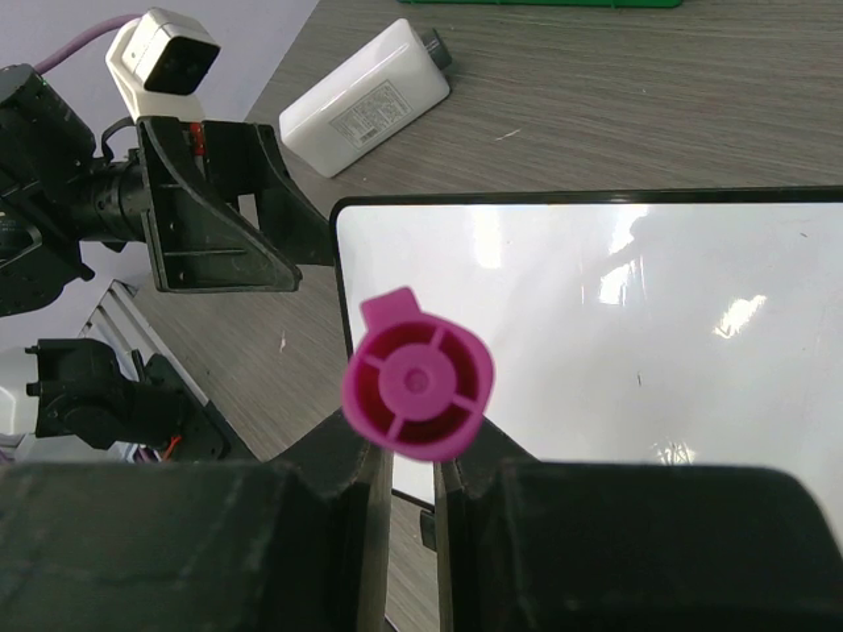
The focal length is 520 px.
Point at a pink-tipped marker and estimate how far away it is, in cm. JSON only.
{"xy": [419, 375], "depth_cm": 6.6}
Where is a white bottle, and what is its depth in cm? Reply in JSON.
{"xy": [390, 82], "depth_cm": 47.6}
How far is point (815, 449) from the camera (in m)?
0.20
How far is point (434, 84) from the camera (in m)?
0.49
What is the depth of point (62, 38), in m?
0.59
